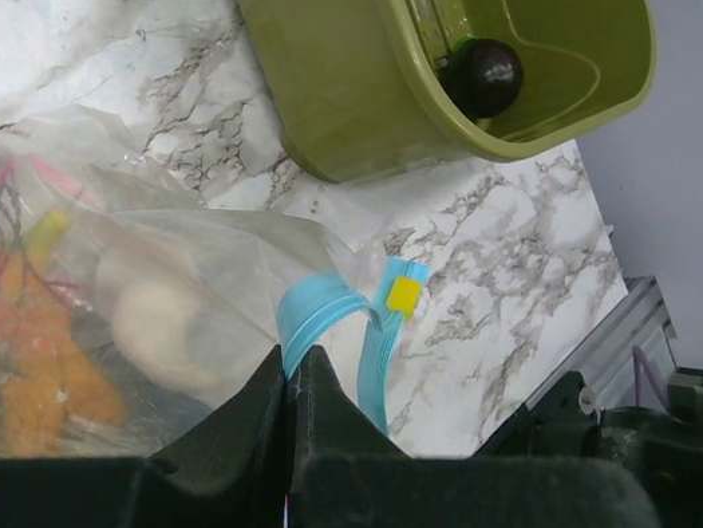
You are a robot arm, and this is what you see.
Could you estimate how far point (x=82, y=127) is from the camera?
roughly 34.4 centimetres
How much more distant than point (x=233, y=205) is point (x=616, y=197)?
roughly 32.9 centimetres
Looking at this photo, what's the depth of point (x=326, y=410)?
roughly 9.6 centimetres
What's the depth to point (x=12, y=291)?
roughly 28.6 centimetres
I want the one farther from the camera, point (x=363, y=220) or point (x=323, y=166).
point (x=363, y=220)
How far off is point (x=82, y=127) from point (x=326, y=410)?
roughly 31.3 centimetres
